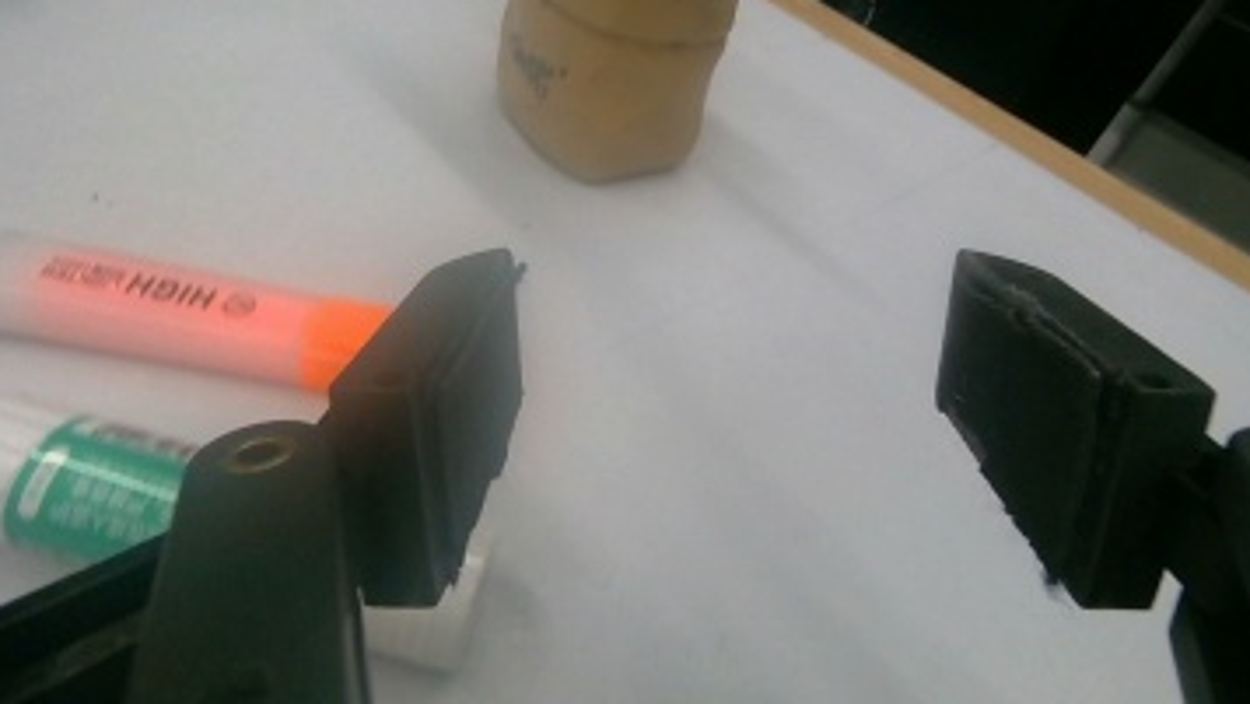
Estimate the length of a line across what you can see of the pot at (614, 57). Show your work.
True size ≈ 7.7 cm
Edge pixels: (505, 10), (716, 63)
Size in the image = sqrt((716 - 505)^2 + (63 - 10)^2) = 218 px
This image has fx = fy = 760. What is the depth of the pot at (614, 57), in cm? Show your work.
Depth = focal length * true size / size in the image = 760 * 7.7 / 218 = 26.8 cm
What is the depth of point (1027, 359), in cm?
8.2
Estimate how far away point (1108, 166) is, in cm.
154.2
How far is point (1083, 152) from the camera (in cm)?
156.6
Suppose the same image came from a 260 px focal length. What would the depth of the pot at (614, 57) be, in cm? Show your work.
Depth = focal length * true size / size in the image = 260 * 7.7 / 218 = 9.2 cm
